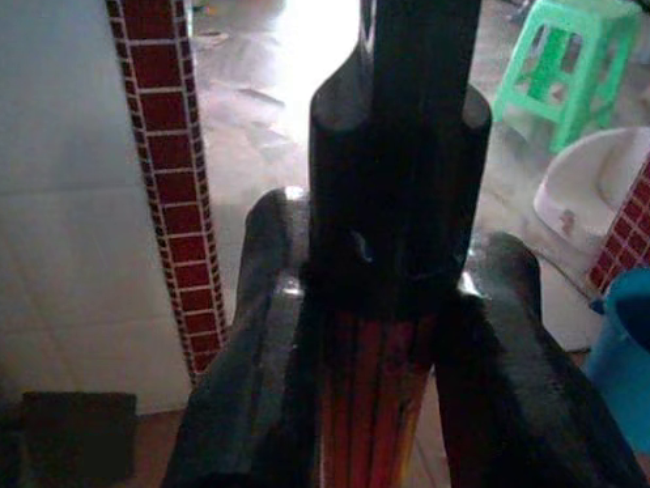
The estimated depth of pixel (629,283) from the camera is 92 centimetres.
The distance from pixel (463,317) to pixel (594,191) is 151 centimetres.
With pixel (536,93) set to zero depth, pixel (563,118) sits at -28 centimetres.
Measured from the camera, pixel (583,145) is 134 centimetres away.
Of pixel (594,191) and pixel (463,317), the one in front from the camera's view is pixel (463,317).
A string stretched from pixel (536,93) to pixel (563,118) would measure 32 centimetres.
